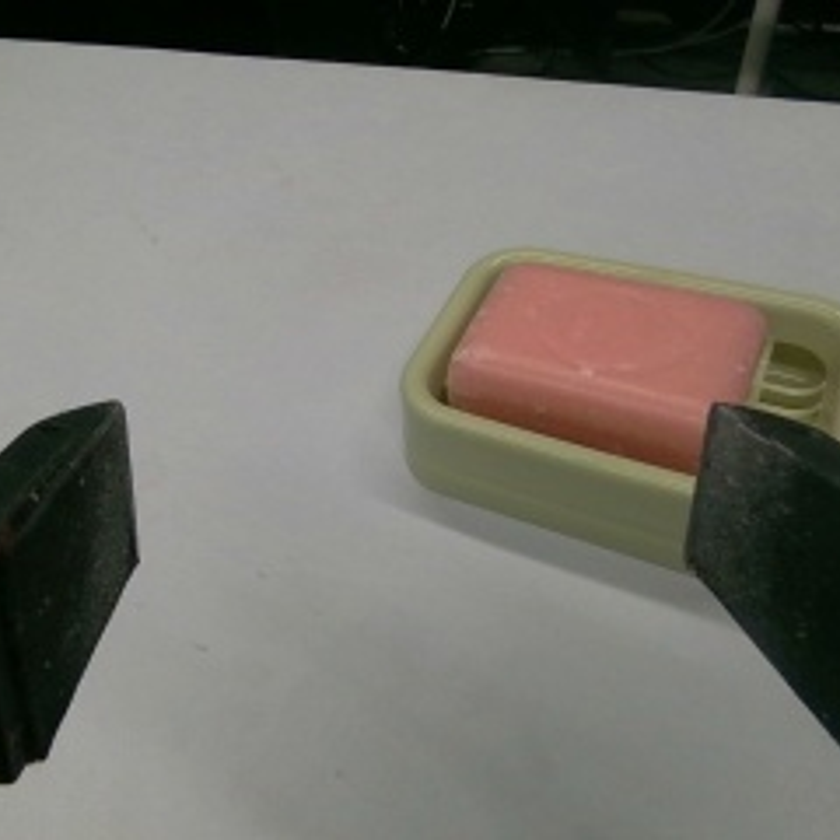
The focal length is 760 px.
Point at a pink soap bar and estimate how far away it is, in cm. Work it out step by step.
Position in the image: (600, 358)
Endpoints: (471, 326), (746, 395)
Apparent span = sqrt((746 - 471)^2 + (395 - 326)^2) = 284 px
Real span ≈ 7.4 cm
Distance from the camera = focal length * real span / apparent span = 760 * 7.4 / 284 = 19.8 cm
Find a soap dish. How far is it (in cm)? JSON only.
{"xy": [589, 495], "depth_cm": 20.4}
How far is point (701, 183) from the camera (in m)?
0.320
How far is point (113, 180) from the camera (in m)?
0.410
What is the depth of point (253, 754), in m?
0.194
